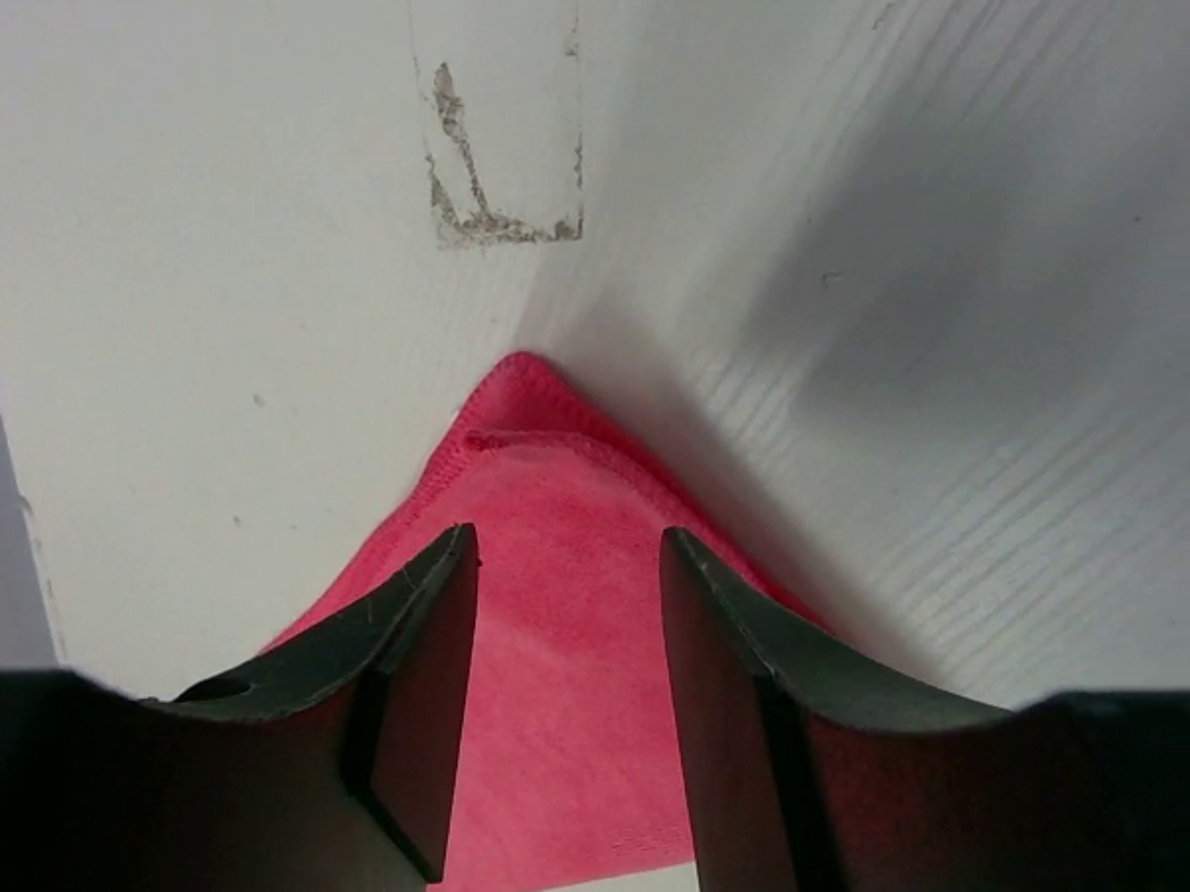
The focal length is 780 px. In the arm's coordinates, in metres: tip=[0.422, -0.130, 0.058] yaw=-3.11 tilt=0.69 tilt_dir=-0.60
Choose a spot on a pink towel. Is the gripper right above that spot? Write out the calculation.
Pink towel: pixel (559, 561)
Going straight down, the gripper lands at: (680, 449)
Gap right in the image ≈ -0.032 m
Gap up in the image ≈ -0.042 m
Image right, in the arm's axes = (cos(yaw), sin(yaw)) = (cos(-3.11), sin(-3.11)) = (-1.000, -0.032)
Image up, in the arm's axes = (-sin(yaw), cos(yaw)) = (0.032, -1.000)
Move = gap right × image right + gap up × image up = -0.032 × (-1.000, -0.032) + (-0.042) × (0.032, -1.000) = (0.031, 0.043) m
New position = tip + move = (0.422, -0.130) + (0.031, 0.043) = (0.453, -0.087) m
Distance to move = √(0.031² + 0.043²) = 0.053 m
Lined up (within 0.02 m)? 0.053 ≥ 0.02, so no
